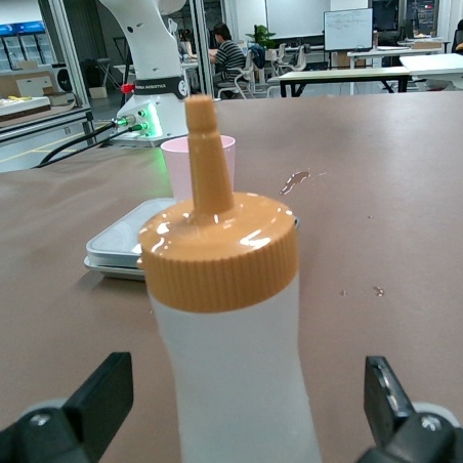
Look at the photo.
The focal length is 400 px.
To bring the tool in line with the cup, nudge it left.
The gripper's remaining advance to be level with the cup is 26.7 cm.
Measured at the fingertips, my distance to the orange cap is 7.5 cm.
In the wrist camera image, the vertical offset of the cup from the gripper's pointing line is 10.4 cm up.
